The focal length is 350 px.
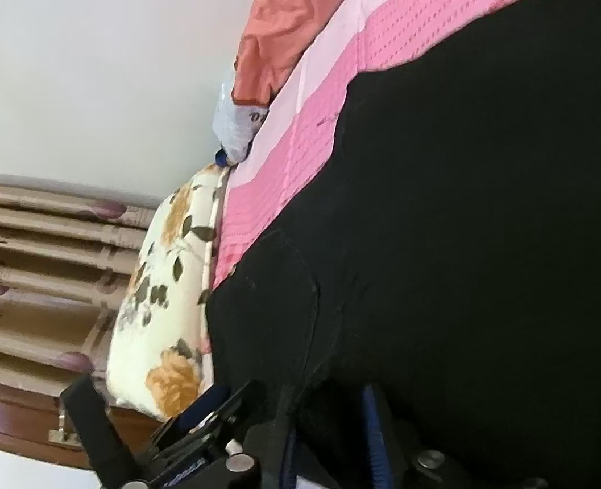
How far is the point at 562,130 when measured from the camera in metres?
0.085

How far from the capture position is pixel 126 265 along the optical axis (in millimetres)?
1077

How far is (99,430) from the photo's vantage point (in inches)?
7.04

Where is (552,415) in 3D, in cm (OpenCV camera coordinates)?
(6.7, 4.3, 6.6)

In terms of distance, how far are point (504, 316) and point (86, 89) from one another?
3.204 feet

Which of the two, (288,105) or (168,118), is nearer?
(288,105)

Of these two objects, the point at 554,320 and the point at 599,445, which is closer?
the point at 599,445

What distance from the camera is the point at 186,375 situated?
2.151 feet

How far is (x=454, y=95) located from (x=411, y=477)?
13.8 cm

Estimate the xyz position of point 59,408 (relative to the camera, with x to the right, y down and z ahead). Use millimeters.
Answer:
(-852, 510, 900)

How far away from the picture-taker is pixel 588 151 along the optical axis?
0.075 m

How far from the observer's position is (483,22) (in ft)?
0.398

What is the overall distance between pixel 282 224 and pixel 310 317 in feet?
0.239

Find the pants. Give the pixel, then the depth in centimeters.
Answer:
(530,231), 8.9 centimeters

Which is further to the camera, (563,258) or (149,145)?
(149,145)

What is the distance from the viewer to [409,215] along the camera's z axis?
0.135 m

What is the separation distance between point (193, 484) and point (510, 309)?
10.0cm

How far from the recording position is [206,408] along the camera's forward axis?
0.963ft
